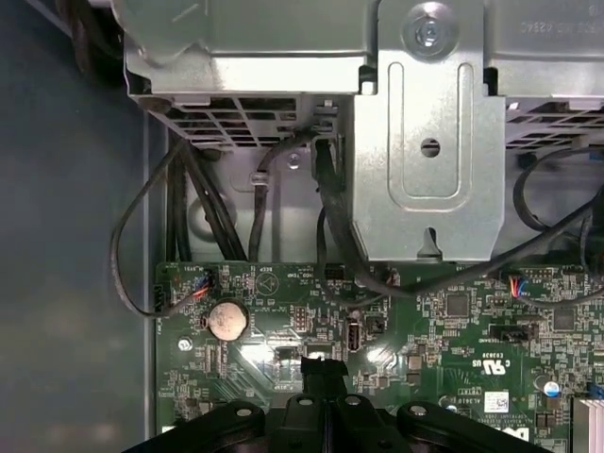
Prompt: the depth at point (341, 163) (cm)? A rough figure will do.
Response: 14 centimetres

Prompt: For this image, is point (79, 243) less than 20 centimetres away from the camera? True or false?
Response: True

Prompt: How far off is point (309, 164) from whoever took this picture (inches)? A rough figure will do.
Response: 8 inches

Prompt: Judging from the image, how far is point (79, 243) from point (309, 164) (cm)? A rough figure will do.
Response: 12 centimetres

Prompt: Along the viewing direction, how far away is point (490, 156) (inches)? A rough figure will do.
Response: 5 inches

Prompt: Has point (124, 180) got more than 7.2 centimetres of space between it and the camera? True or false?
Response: True

